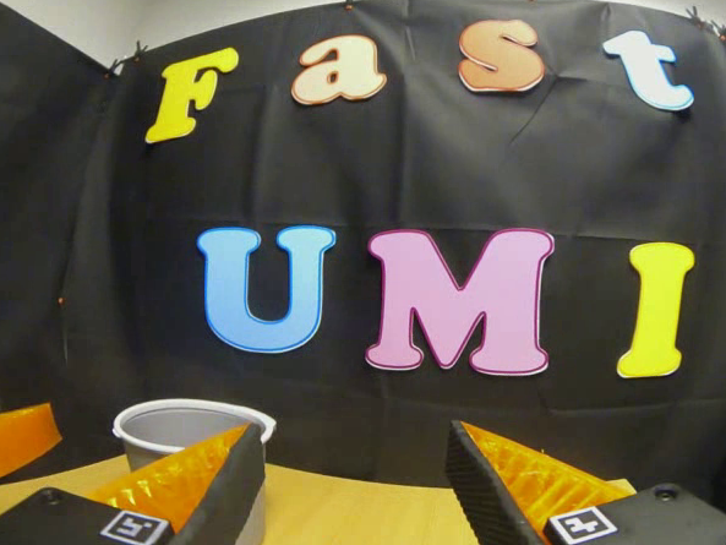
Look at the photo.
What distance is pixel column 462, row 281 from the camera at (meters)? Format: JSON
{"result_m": 0.694}
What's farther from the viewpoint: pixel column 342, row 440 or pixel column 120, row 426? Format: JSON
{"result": "pixel column 342, row 440"}
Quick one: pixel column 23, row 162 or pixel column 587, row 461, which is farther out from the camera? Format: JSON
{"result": "pixel column 23, row 162"}
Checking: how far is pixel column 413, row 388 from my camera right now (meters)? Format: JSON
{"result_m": 0.714}
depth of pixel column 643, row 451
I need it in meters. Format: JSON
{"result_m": 0.596}
